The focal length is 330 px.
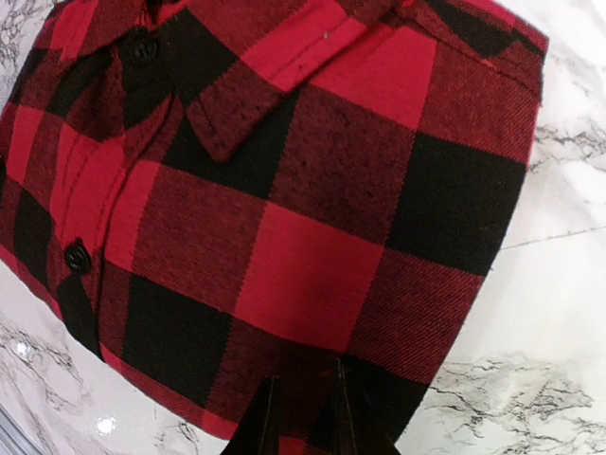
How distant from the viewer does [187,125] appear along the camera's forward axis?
9.7 centimetres

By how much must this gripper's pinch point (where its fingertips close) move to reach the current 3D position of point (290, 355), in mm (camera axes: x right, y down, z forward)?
(-3, -12, 1)

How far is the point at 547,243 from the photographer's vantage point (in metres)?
0.106

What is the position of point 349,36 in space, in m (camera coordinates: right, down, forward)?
(0.017, -0.057, 0.087)

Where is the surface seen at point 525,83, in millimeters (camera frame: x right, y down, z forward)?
(74, -45, 80)

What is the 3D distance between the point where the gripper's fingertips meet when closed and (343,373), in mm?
17

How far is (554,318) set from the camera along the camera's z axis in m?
0.104

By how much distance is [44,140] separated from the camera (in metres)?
0.111

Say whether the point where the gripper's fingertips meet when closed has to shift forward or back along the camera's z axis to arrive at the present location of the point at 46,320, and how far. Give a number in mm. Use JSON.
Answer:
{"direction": "forward", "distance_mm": 66}

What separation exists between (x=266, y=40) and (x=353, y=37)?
0.026 m

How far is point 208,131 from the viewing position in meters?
0.093

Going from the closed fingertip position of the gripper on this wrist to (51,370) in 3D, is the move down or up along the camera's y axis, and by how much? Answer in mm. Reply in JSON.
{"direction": "down", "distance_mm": 44}

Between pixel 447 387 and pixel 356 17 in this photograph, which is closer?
pixel 356 17

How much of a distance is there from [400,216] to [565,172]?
88 mm

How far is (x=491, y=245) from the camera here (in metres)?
0.083

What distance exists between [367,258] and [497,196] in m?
0.043

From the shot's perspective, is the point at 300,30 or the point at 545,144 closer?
the point at 300,30

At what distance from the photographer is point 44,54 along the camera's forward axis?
126 millimetres

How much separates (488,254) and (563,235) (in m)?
0.059

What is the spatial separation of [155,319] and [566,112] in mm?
185

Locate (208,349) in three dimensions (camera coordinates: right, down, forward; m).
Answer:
(-0.027, 0.039, 0.096)

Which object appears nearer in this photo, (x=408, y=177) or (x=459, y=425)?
(x=408, y=177)

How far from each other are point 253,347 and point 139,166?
68mm

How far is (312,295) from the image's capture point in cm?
9.4

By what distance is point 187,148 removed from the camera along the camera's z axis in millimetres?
96
